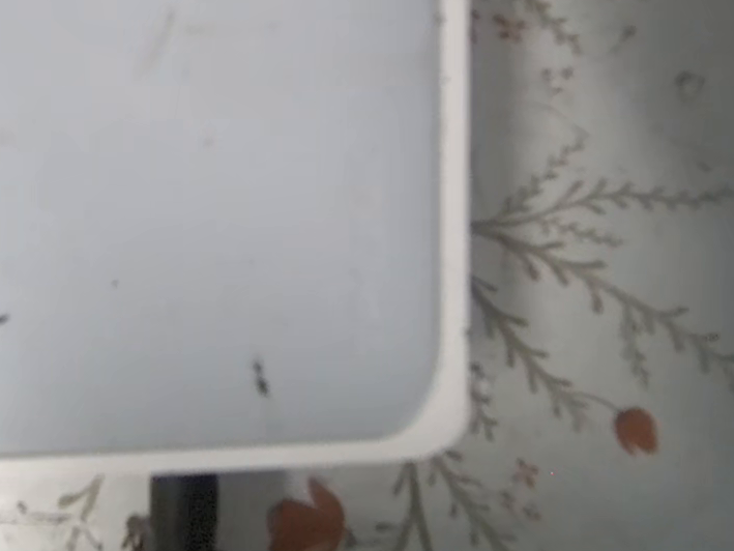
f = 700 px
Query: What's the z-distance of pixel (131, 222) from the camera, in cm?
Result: 7.0 cm
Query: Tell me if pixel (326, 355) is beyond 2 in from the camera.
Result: Yes
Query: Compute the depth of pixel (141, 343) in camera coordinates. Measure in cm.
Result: 7.1 cm
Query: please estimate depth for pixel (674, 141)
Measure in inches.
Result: 4.2 in
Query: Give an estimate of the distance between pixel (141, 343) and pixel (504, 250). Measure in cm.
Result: 5.2 cm
